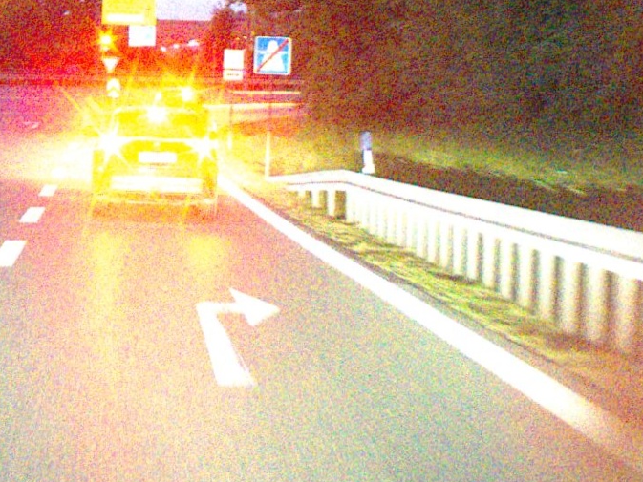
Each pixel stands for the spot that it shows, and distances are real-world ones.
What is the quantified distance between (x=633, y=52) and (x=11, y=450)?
13364mm

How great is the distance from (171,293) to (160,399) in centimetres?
502

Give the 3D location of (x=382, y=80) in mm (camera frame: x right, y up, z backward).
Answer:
(1487, 3711, -37299)

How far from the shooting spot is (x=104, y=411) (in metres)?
8.15

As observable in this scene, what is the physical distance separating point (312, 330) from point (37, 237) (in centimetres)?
836

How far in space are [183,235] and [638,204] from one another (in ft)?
22.4

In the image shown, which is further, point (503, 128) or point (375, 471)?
point (503, 128)

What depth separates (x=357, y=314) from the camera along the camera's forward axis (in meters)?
12.5

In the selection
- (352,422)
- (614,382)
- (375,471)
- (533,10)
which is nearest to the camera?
(375,471)

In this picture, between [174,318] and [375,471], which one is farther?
[174,318]

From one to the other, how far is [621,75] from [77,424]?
12.8m

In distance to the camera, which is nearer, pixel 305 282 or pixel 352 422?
pixel 352 422

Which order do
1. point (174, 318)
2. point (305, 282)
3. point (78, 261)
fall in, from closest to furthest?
1. point (174, 318)
2. point (305, 282)
3. point (78, 261)

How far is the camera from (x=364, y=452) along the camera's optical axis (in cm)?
723

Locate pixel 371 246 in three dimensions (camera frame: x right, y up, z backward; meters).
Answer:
(0.61, -0.06, -19.28)

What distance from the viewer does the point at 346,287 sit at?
14422 millimetres

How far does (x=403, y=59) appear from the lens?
36.5 m

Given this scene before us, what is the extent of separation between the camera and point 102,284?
1410cm

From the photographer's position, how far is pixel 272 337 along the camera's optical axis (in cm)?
1094

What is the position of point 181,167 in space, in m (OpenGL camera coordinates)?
(-1.96, 0.98, -21.41)

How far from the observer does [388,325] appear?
457 inches

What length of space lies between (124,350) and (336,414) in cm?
243

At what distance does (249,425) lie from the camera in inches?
305
